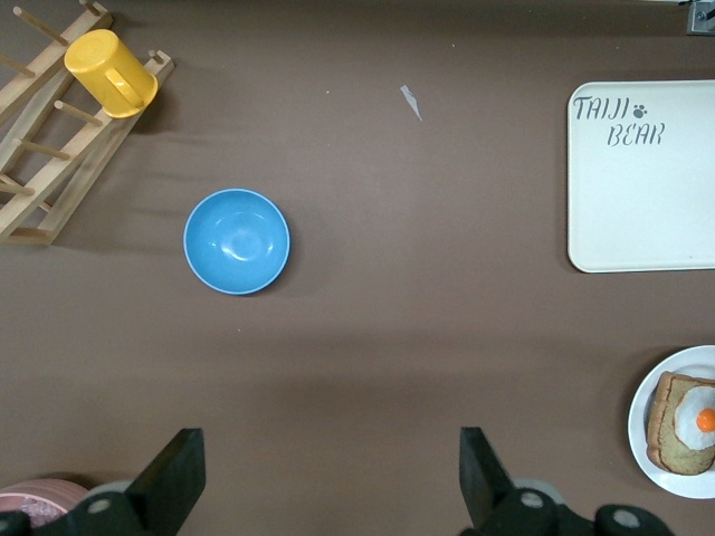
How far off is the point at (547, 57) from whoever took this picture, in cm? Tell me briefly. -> Looks like 59.8 cm.
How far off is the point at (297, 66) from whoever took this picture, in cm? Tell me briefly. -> Looks like 58.9 cm.
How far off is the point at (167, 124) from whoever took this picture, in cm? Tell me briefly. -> Looks like 58.8 cm.
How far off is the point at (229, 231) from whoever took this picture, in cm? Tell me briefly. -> Looks like 58.2 cm.
